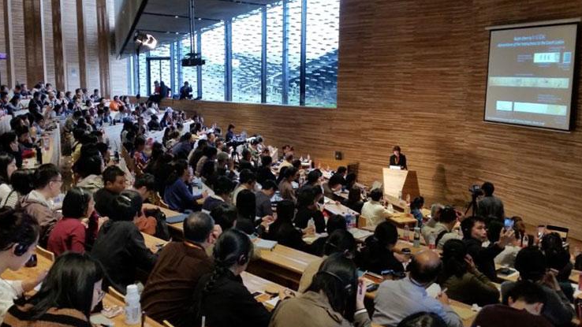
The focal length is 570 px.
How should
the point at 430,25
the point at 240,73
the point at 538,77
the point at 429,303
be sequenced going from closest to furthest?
the point at 429,303 → the point at 538,77 → the point at 430,25 → the point at 240,73

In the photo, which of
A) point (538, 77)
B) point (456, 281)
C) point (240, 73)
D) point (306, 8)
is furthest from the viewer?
point (240, 73)

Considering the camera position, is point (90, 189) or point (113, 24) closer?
point (90, 189)

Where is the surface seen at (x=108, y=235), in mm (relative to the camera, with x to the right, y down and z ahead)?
(-1341, 527, 4121)

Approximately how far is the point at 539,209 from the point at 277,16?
9614 millimetres

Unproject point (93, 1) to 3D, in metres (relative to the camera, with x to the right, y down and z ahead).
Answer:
(-7.29, -5.97, 20.81)

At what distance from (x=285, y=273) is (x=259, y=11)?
13.6 meters

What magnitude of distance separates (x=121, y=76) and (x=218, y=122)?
5739 millimetres

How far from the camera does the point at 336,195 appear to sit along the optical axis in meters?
9.20

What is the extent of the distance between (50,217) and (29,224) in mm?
2218

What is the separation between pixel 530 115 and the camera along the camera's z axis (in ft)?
33.8

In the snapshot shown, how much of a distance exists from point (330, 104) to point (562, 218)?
706 cm

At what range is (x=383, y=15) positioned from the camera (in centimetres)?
1326

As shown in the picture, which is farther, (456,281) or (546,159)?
(546,159)

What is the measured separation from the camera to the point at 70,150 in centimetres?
980

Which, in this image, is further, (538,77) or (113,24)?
(113,24)

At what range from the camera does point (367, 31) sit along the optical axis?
13.7 meters

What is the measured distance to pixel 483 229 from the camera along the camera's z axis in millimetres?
5915

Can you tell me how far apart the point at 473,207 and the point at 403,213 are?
2.20 meters

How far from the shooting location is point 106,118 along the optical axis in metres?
14.1

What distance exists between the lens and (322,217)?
6.48 m

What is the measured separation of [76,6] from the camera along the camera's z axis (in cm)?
2065

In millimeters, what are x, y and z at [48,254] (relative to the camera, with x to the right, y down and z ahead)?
(-1742, 657, 4020)
